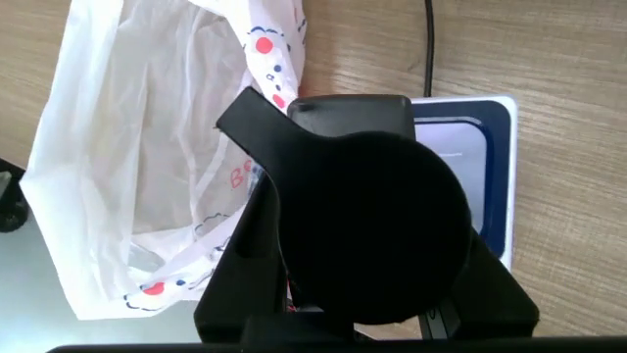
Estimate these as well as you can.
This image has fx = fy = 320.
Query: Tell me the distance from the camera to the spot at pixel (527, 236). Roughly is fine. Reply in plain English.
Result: 21 cm from the camera.
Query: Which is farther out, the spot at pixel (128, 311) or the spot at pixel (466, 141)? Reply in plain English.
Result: Looks like the spot at pixel (128, 311).
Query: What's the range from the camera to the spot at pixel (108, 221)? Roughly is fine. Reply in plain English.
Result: Its depth is about 31 cm.
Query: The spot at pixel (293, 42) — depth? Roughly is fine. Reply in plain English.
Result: The camera is 23 cm from the spot at pixel (293, 42).
